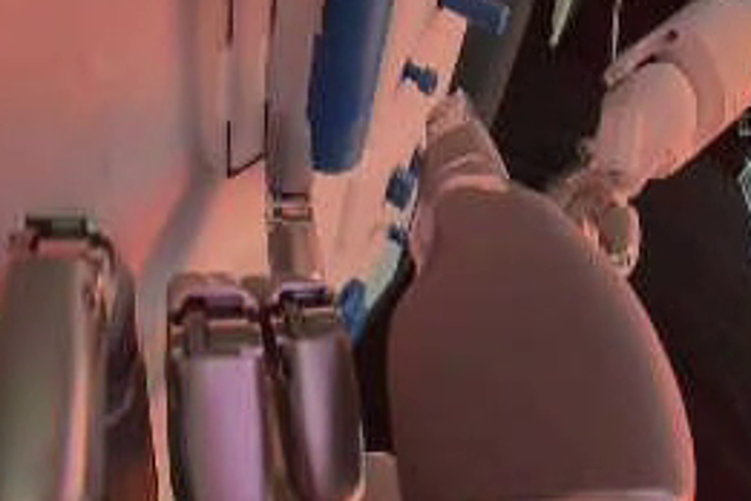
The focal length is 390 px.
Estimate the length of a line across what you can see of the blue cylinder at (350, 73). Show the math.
Real span ≈ 2.4 cm
Opposite edges: (313, 66), (377, 79)
Apparent span = √((377 − 313)² + (79 − 66)²) = 65 px
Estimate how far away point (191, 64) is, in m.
0.104
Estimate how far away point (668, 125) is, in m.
0.309
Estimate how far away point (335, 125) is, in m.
0.140
